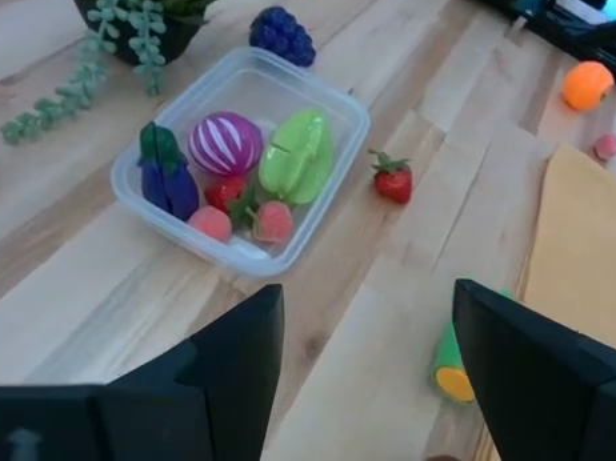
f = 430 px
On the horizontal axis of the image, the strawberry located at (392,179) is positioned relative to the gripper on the right.
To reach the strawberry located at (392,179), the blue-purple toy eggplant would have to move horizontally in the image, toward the right.
